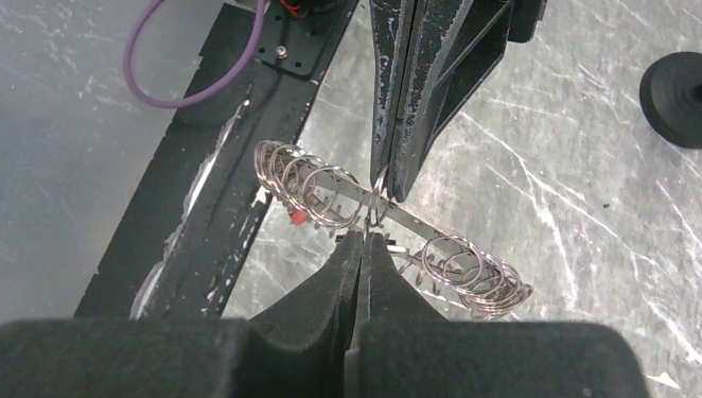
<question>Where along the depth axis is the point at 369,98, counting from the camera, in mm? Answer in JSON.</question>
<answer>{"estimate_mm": 476}</answer>
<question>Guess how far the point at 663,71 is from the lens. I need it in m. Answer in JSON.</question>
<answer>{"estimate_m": 0.473}</answer>
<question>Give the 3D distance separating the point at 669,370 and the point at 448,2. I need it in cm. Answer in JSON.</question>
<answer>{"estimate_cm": 46.8}</answer>
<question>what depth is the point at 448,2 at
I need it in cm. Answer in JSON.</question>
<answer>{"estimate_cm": 12.7}</answer>
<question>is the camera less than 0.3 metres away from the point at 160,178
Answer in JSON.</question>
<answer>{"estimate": false}</answer>
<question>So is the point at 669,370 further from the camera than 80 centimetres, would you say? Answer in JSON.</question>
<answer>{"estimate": false}</answer>
